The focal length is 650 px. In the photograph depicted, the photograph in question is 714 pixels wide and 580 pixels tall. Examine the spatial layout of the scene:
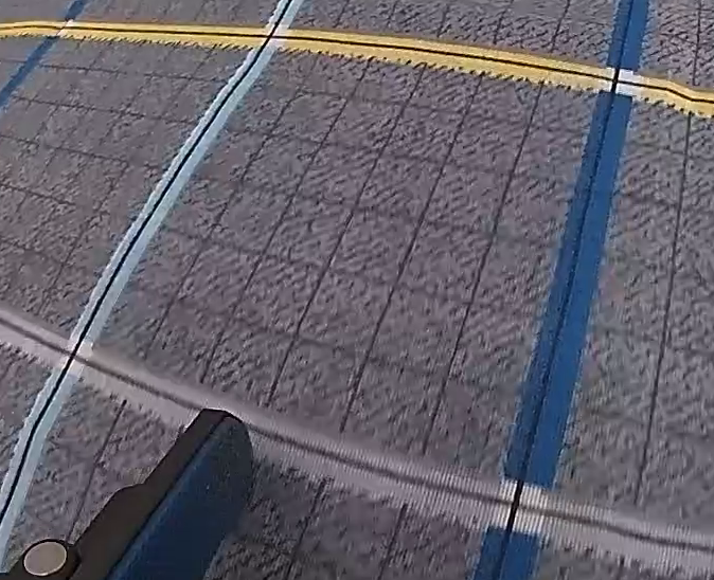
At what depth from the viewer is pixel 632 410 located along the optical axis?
0.109 metres

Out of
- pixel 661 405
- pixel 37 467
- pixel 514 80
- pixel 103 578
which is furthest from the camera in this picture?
pixel 514 80

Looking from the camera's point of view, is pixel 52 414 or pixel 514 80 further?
pixel 514 80

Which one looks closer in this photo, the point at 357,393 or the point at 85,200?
the point at 357,393

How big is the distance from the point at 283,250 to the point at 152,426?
4.9 cm

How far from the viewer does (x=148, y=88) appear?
0.627 ft

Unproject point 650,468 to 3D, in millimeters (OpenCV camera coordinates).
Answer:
(50, 32, 103)

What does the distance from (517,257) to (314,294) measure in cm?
4.3

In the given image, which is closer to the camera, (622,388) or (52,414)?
(622,388)

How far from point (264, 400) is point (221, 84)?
10.0 centimetres

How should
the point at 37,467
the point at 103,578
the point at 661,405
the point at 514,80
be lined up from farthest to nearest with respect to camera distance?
the point at 514,80
the point at 37,467
the point at 661,405
the point at 103,578

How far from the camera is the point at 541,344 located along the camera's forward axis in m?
0.120

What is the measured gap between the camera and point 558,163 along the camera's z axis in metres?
0.142

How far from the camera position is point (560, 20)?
0.555 ft

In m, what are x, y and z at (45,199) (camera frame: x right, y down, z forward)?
(-0.093, -0.024, 0.175)

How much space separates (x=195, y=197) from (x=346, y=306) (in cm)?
5.4

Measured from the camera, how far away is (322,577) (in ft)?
0.353

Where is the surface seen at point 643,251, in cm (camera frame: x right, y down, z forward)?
(5.9, -0.8, 12.5)

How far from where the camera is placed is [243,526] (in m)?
0.115

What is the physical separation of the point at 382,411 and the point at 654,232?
0.068 m

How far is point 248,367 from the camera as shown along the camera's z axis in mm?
133

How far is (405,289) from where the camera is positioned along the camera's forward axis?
134mm
